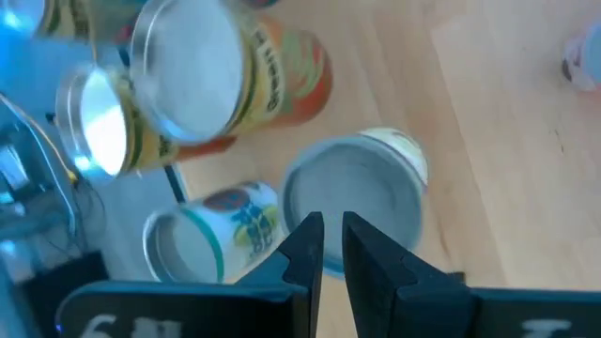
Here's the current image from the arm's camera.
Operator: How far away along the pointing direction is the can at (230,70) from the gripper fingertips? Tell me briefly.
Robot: Close to 0.038 m.
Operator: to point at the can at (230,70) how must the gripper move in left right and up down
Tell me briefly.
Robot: Just 0.041 m left and 0.052 m up.
